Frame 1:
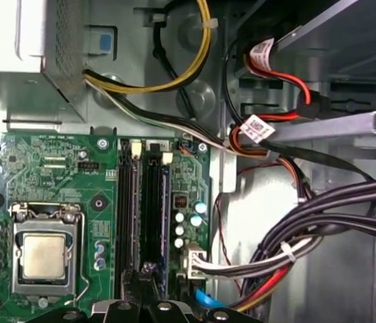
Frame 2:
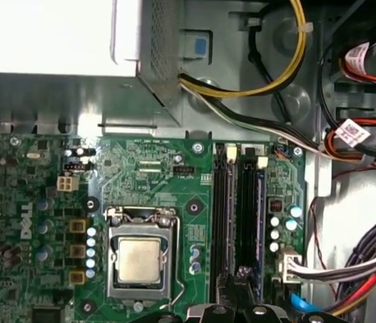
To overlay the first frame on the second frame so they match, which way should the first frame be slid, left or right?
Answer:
Right.
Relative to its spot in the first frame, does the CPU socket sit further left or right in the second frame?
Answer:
Right.
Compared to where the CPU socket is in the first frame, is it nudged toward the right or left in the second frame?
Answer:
Right.
